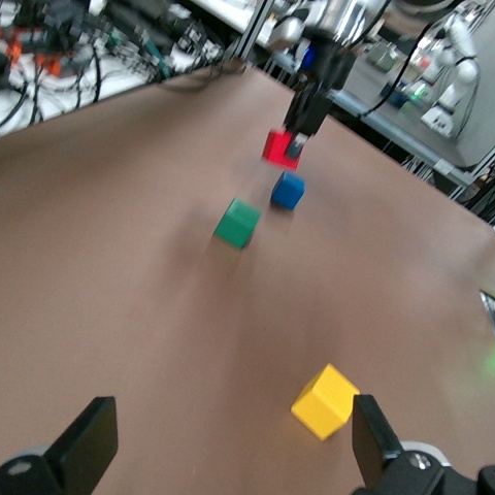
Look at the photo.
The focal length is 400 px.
Q1. How big is the gap between the gripper tips and the green cube? Tell me briefly.
A1. Distance is 440 millimeters.

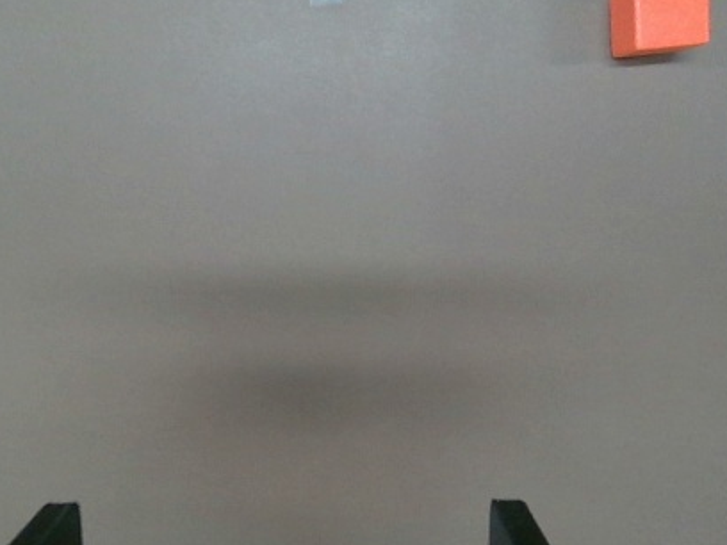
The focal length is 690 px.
Q2. How big is the gap between the gripper tips and the orange block? Tell me briefly.
A2. Distance is 436 millimeters.

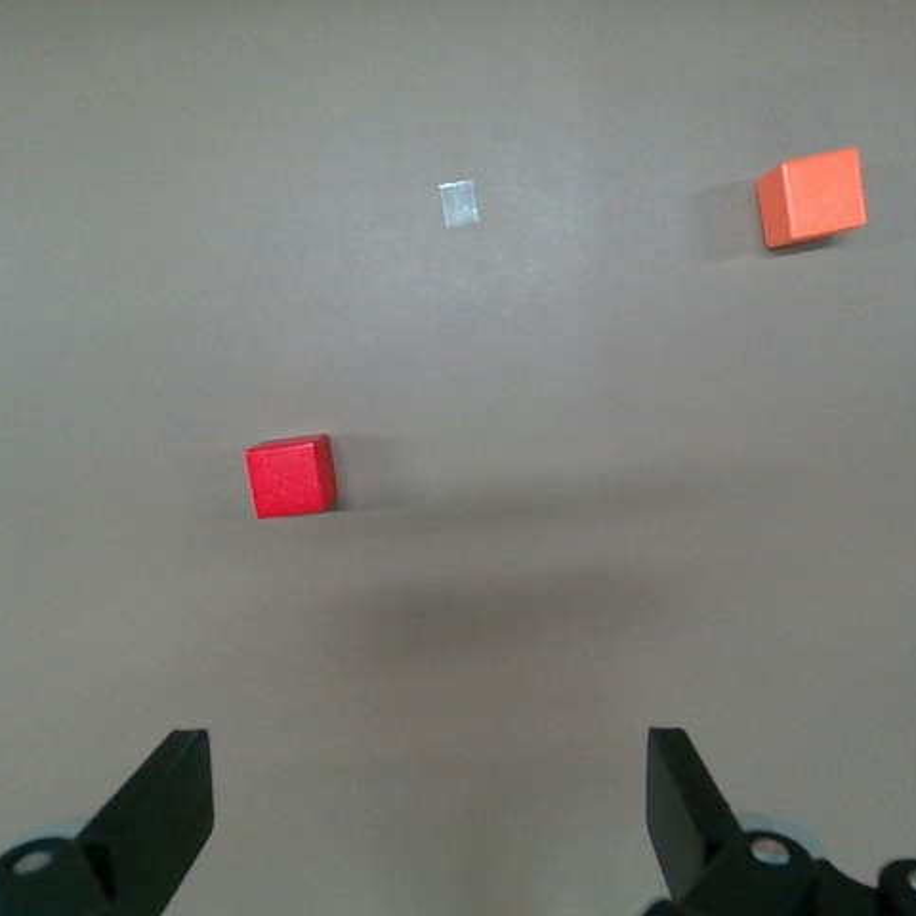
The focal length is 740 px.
Q3. How big is the gap between the gripper tips and the red block seen at (291, 479)? Tell me briefly.
A3. Distance is 356 millimeters.

